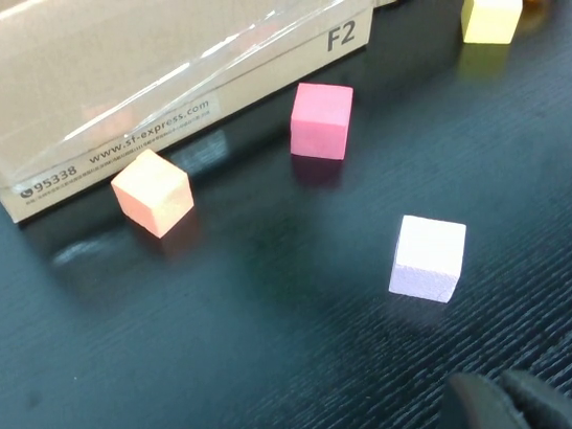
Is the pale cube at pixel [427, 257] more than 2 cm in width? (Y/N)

Y.

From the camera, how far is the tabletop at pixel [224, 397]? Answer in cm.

About 37.1 cm.

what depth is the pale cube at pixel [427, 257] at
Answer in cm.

About 36.9 cm.

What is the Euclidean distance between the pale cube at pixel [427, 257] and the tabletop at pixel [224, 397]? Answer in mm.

About 144 mm.

